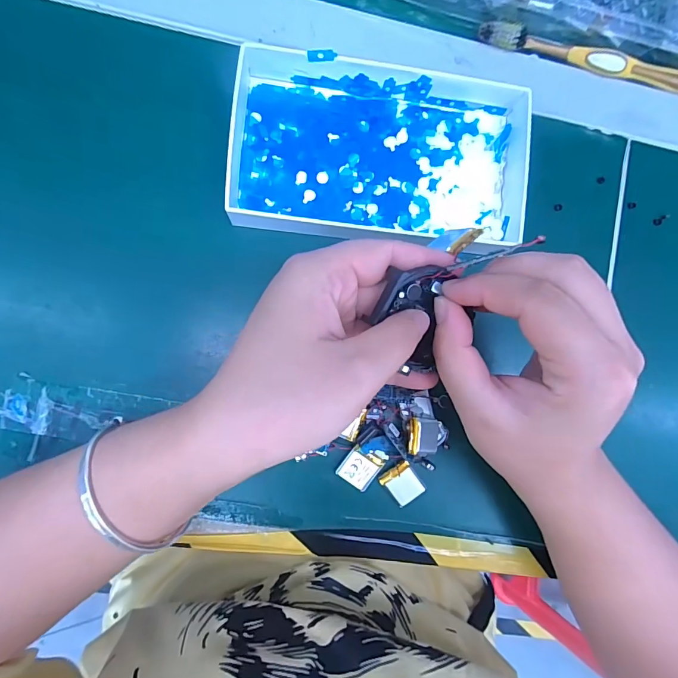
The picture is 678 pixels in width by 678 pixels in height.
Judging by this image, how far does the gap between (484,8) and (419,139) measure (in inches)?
4.39

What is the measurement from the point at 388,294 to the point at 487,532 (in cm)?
18.0

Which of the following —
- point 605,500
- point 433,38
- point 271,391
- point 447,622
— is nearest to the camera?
point 271,391

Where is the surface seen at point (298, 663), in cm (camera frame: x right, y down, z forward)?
(-2.1, 17.0, 21.4)

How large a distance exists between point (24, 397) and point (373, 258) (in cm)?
21.3

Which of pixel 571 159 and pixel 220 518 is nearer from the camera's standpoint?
pixel 220 518

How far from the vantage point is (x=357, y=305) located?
0.623 ft

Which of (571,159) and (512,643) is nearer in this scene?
(571,159)

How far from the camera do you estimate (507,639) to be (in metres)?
0.431

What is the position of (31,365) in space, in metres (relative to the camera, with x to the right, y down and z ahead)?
(-0.177, 0.015, 0.235)

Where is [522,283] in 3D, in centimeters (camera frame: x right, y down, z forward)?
(7.2, -2.2, 16.1)

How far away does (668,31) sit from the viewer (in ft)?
0.944

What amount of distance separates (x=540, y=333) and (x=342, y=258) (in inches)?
3.30

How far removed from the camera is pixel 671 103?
28.9 cm

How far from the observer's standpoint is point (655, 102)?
0.944 ft

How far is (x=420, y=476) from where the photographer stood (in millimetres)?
253

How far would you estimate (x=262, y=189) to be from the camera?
0.828 feet

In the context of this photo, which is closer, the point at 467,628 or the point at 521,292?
the point at 521,292

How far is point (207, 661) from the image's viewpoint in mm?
208

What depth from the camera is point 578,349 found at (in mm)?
153

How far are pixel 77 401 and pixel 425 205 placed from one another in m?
0.240

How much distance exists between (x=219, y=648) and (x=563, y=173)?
14.07 inches

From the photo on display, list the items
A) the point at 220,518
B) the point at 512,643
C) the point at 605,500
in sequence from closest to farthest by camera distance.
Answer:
1. the point at 605,500
2. the point at 220,518
3. the point at 512,643
